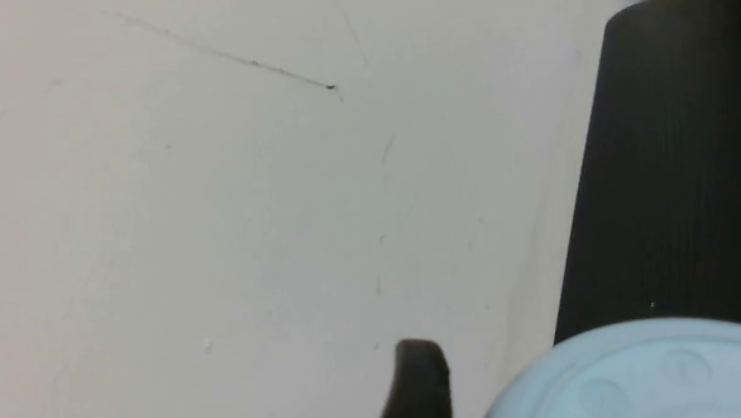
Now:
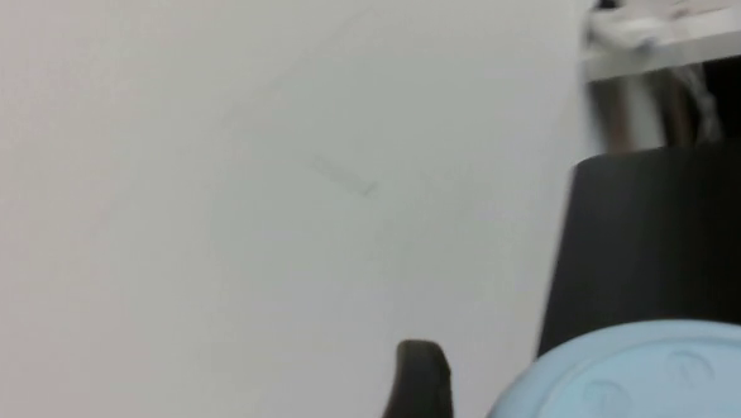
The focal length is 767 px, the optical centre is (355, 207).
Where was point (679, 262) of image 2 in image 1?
[730, 107]
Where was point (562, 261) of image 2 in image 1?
[602, 128]
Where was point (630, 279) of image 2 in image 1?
[677, 134]
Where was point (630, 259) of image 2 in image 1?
[676, 112]
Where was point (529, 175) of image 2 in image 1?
[549, 41]
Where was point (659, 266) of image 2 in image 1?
[708, 115]
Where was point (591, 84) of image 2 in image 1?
out of view
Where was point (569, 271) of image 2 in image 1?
[610, 137]
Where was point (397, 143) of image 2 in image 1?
[367, 34]
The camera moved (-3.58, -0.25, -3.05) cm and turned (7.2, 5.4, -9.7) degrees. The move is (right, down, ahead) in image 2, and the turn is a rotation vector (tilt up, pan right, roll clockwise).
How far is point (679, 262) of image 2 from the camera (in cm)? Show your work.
In image 1: (730, 107)
Lens distortion: small
Corrected for the turn = (730, 107) rotated by (-7.2, -5.4, 9.7) degrees = (646, 261)
Shift in x = 646 − 679 = -33 px
Pixels from centre = 646 − 355 = 291 px
Depth = (focal length × move right − pixels from centre × move ahead) ÷ shift = (767 × (-3.58) − 291 × (-3.05)) ÷ (-33) = (-2745.86 − (-887.55)) ÷ (-33) = -1858.31 ÷ (-33) = 56.3 cm
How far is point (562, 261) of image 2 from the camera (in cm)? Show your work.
In image 1: (602, 128)
Lens distortion: small
Corrected for the turn = (602, 128) rotated by (-7.2, -5.4, 9.7) degrees = (526, 261)
Shift in x = 526 − 562 = -36 px
Pixels from centre = 526 − 355 = 171 px
Depth = (focal length × move right − pixels from centre × move ahead) ÷ shift = (767 × (-3.58) − 171 × (-3.05)) ÷ (-36) = (-2745.86 − (-521.55)) ÷ (-36) = -2224.31 ÷ (-36) = 61.8 cm
